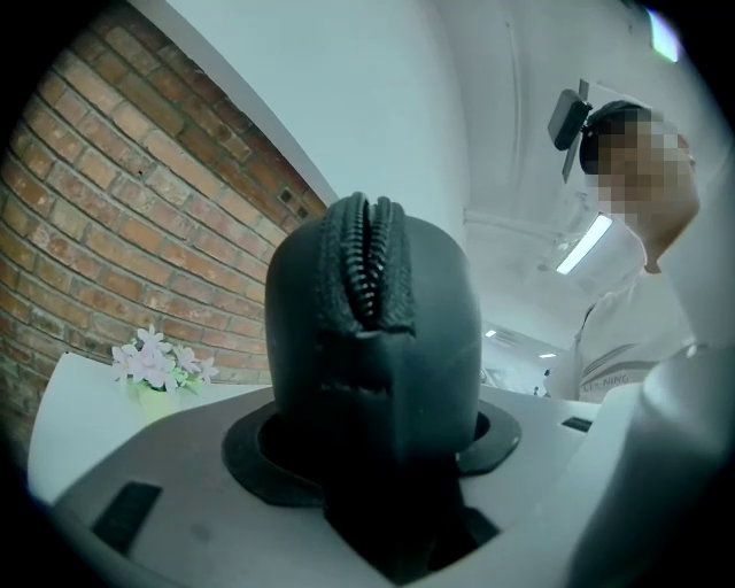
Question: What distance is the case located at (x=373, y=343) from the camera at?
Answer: I'd say 64 mm.

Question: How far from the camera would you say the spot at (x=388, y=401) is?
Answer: It's about 62 mm away.

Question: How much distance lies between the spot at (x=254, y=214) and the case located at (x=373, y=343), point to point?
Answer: Roughly 512 mm in a straight line.

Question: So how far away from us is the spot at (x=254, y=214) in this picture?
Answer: 393 mm, roughly.

